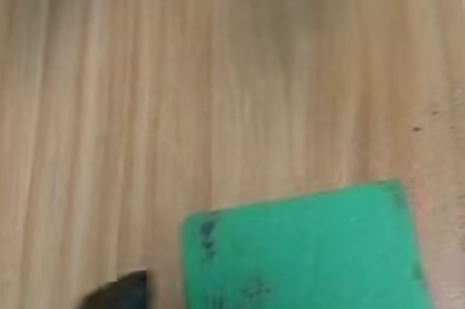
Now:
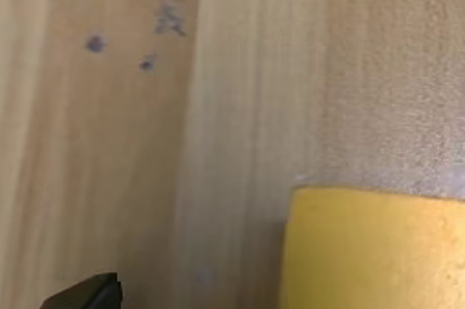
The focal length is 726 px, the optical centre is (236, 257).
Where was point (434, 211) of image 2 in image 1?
moved
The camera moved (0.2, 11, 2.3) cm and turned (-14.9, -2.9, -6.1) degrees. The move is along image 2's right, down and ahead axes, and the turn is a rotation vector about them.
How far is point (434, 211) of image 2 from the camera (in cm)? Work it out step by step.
Same point in image 1: it moved, so can't triangulate
Depth ≈ 11.9 cm
